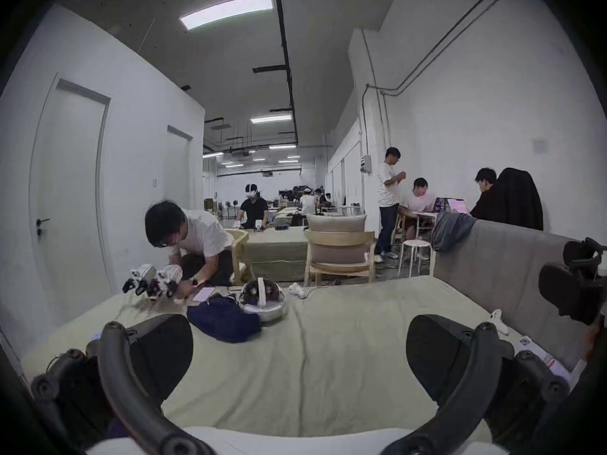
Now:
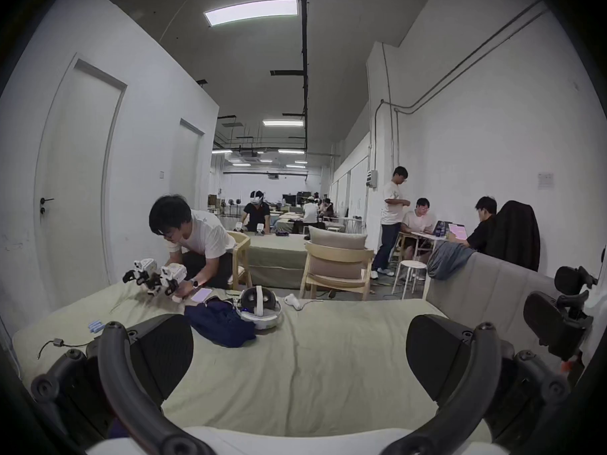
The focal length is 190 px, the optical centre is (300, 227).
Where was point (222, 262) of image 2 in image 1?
[222, 260]
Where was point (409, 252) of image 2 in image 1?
[411, 232]
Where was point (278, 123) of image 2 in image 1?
[266, 119]
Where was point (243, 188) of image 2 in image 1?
[239, 189]
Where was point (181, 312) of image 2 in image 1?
[183, 312]
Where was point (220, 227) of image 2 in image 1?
[217, 224]
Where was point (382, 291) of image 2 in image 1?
[388, 273]
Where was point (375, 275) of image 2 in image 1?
[379, 259]
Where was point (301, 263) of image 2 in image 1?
[303, 254]
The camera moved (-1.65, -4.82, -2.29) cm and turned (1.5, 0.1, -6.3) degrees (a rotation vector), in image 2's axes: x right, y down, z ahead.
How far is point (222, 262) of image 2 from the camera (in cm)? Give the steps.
Same point in image 1: (222, 260)
Lens distortion: small
Corrected for the turn = (222, 260) rotated by (-1.5, -0.1, 6.3) degrees = (218, 256)
Parallax in y = 256 - 262 = -6 px, too small to triangulate
Estimated depth ≈ 120.4 cm
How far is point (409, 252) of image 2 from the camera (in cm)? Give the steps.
Same point in image 1: (411, 232)
Lens distortion: too large to triangulate
Estimated depth ≈ 248.6 cm
